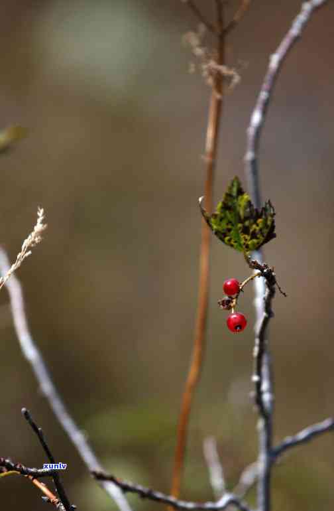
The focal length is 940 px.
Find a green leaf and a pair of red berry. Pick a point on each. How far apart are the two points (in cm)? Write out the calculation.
Green leaf: at (241, 220), depth ≈ 36.2 cm
Pair of red berry: at (234, 317), depth ≈ 38.5 cm
Difference across the image ≈ 3.9 cm
Depth difference = 38.5 − 36.2 = 2.3 cm
Distance = √(difference across the image² + depth difference²) = √(3.9² + 2.3²) = 4.5 cm
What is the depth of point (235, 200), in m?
0.365
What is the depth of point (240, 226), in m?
0.360
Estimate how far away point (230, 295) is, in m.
0.377
